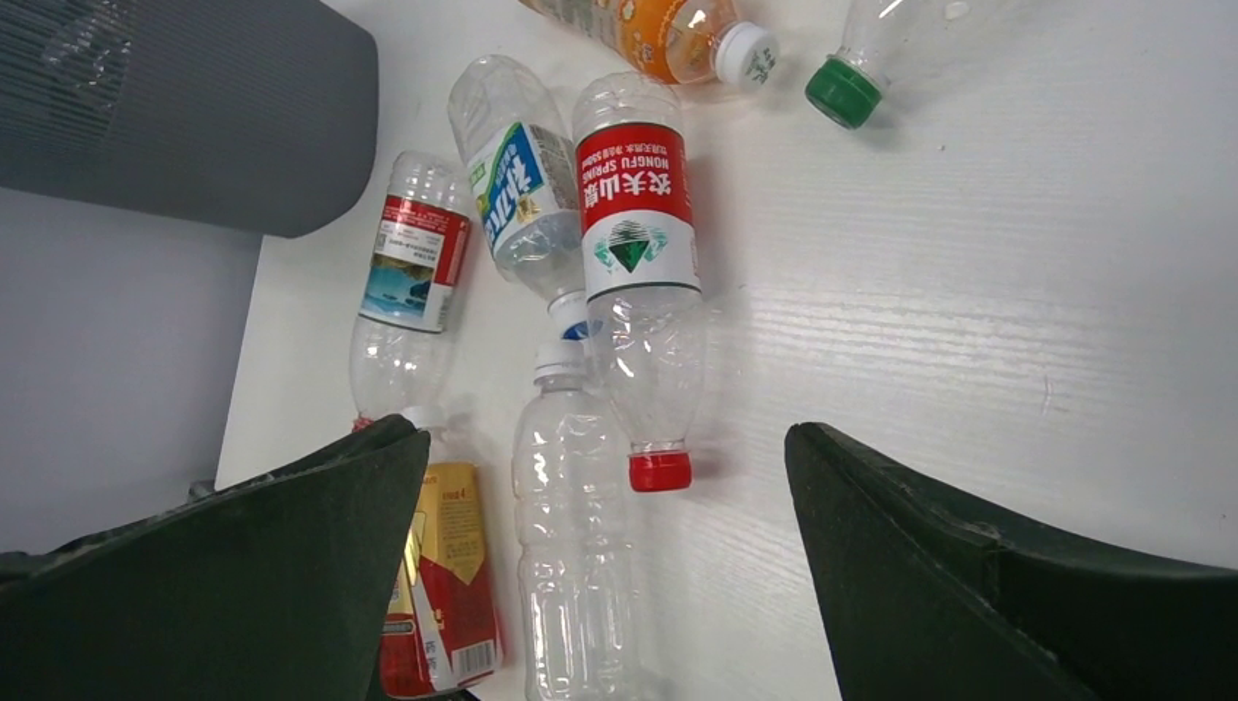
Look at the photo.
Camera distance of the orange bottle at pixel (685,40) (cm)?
32.8 centimeters
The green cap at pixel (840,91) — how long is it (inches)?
1.2 inches
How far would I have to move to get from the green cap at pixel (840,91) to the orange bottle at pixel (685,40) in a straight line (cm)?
9.3 centimeters
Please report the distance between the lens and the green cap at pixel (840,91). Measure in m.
0.278 meters
